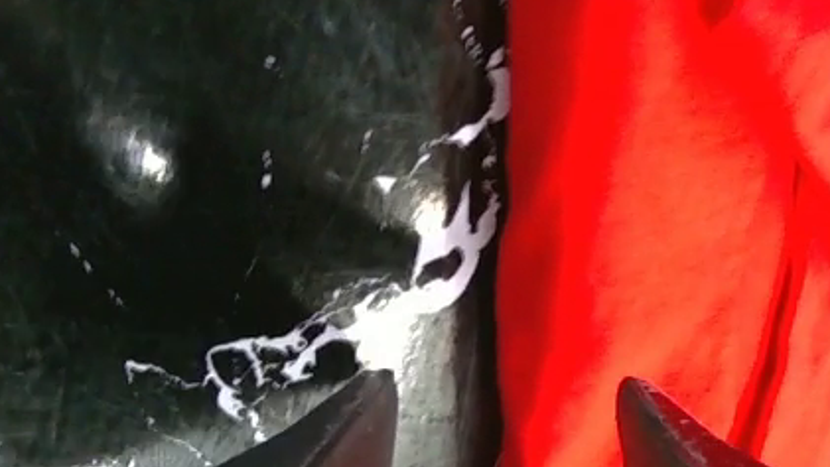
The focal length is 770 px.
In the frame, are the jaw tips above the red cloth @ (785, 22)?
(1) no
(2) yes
(1)
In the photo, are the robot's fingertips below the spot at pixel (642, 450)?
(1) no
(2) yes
(1)
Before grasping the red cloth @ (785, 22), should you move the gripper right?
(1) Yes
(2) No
(1)
